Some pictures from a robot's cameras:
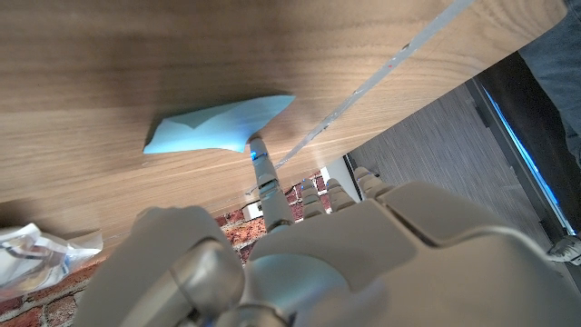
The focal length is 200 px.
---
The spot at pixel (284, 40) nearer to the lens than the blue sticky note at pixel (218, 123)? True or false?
true
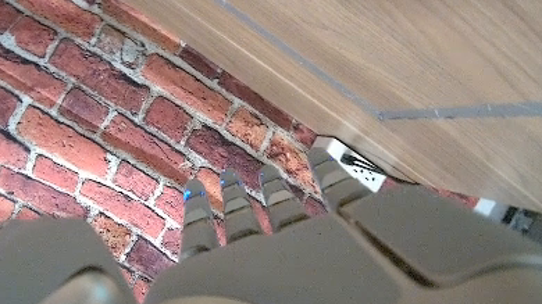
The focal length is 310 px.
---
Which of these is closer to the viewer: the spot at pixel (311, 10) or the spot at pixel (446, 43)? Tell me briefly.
the spot at pixel (446, 43)
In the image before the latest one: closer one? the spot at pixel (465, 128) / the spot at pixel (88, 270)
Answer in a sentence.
The spot at pixel (88, 270) is in front.
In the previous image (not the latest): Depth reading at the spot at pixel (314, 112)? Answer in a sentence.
Its depth is about 17.9cm.
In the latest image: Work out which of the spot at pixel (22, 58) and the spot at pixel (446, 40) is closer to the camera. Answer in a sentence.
I'd say the spot at pixel (446, 40).
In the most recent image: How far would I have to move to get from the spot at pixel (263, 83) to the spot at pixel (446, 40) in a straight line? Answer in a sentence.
That's roughly 35.2cm.
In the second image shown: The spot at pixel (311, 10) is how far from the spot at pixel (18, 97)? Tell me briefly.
Best guess: 53.0cm.
